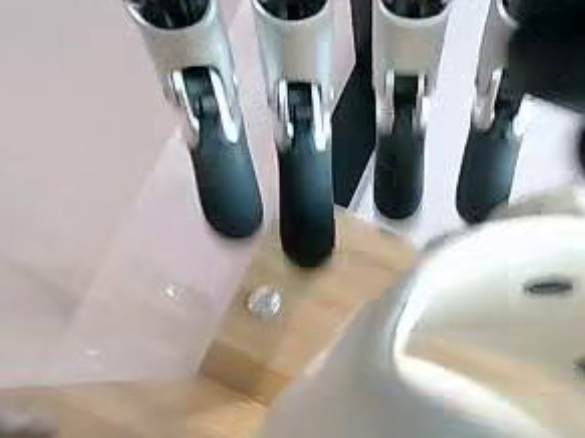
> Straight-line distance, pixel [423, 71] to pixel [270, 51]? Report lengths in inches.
1.2in.
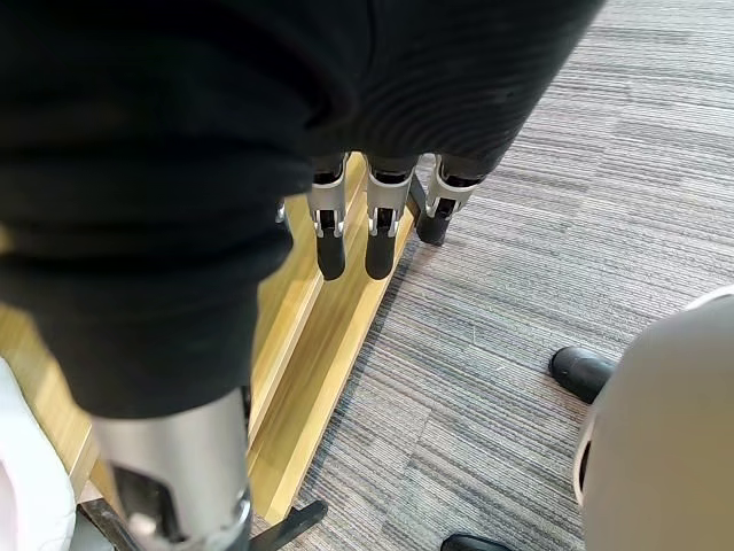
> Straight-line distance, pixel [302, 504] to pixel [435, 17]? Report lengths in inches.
28.9in.
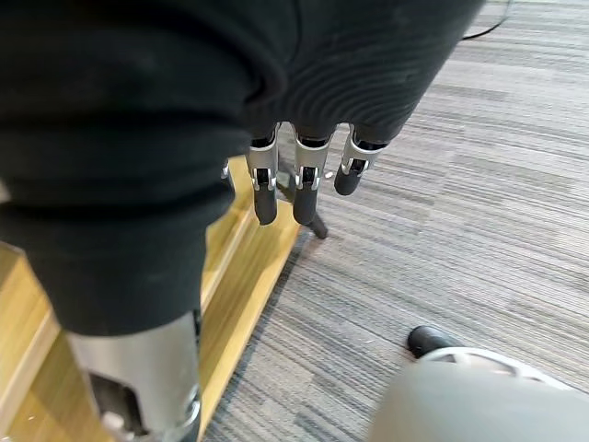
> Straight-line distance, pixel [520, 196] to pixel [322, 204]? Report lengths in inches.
15.1in.
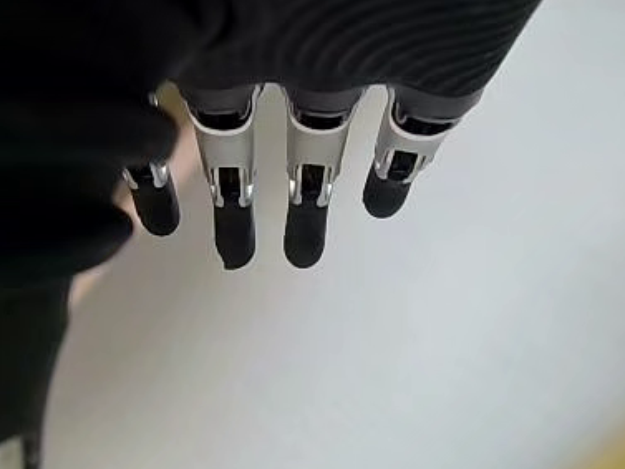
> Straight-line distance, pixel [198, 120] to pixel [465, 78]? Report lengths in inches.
2.4in.
